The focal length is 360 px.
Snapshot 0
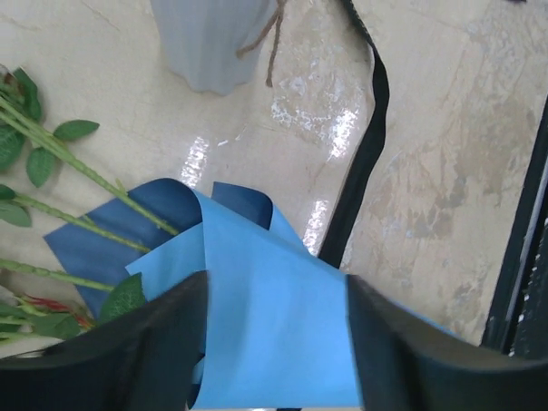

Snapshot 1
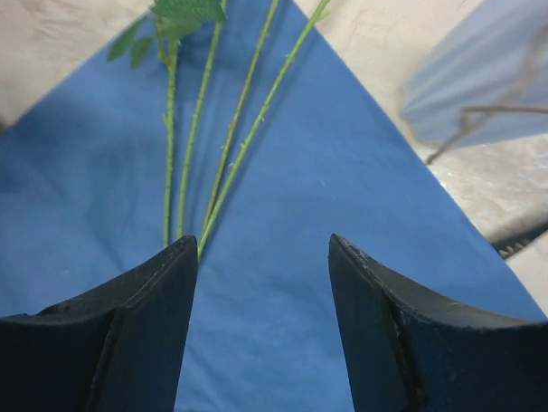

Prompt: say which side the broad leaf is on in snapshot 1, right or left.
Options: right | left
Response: left

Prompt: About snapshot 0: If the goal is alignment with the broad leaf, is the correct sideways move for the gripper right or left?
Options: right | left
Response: left

